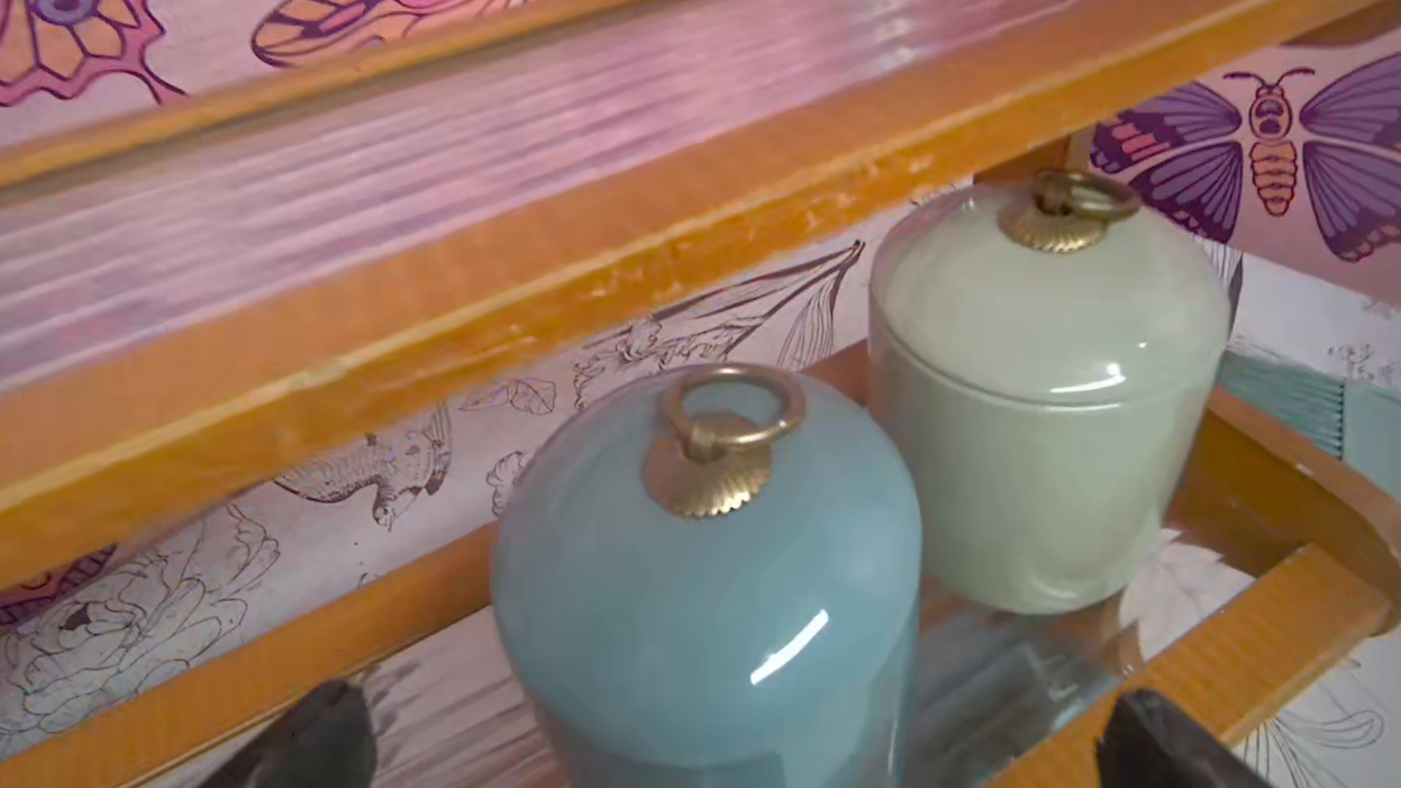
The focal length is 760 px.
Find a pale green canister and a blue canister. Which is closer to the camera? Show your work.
Pale green canister: pixel (1042, 444), depth ≈ 15.4 cm
Blue canister: pixel (712, 632), depth ≈ 11.4 cm
Depths: 11.4 < 15.4
Closer: blue canister
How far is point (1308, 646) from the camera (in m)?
0.17
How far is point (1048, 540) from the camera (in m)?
0.17
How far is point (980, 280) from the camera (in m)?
0.16
